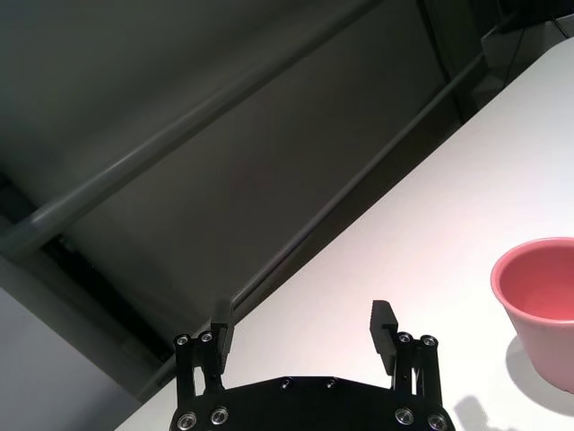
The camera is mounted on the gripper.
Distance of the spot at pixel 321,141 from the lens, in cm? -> About 105.7 centimetres
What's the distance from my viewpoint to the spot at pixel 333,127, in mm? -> About 1076 millimetres
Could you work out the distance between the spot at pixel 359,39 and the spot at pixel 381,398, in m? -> About 1.181 metres
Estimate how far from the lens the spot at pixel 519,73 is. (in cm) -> About 102.1 centimetres
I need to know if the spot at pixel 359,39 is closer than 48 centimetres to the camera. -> No
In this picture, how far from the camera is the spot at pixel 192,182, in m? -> About 0.856 metres
